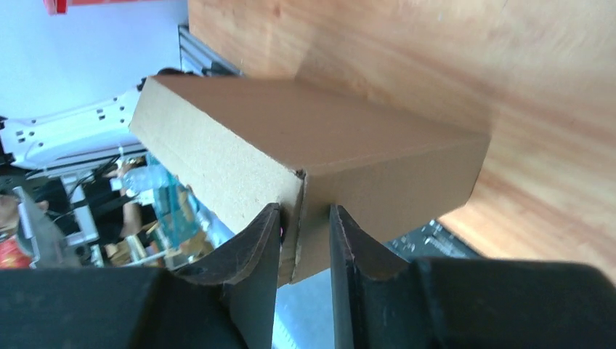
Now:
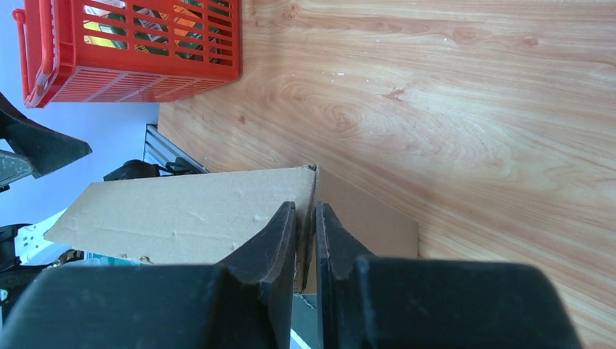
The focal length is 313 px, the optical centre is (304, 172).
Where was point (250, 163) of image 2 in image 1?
[289, 65]
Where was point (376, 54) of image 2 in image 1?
out of view
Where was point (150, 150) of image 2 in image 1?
[185, 55]
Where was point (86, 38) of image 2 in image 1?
out of view
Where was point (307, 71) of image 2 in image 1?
out of view
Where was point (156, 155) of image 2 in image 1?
[192, 60]
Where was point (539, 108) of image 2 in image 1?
out of view
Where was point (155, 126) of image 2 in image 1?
[187, 28]
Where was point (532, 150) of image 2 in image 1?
out of view
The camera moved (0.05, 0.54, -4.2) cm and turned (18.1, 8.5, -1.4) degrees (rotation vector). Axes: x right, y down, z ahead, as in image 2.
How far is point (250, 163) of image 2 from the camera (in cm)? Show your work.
Same point in image 1: (289, 65)
Lens distortion: small
With the camera's turn undone = (289, 65) rotated by (-18.1, -8.5, 1.4) degrees = (245, 166)
Shift in x = 245 - 250 = -5 px, too small to triangulate
Depth ~ 48.0 cm
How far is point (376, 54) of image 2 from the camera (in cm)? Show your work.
Same point in image 1: out of view, so can't triangulate
Depth ~ 31.6 cm
